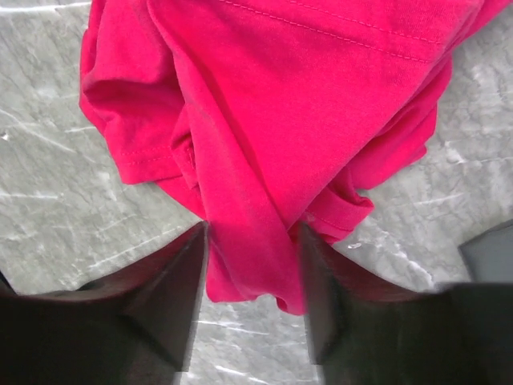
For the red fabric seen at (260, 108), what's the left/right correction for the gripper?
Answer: right by 4 mm
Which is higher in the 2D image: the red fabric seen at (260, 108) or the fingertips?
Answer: the red fabric seen at (260, 108)
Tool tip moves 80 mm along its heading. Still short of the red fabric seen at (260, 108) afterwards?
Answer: nope
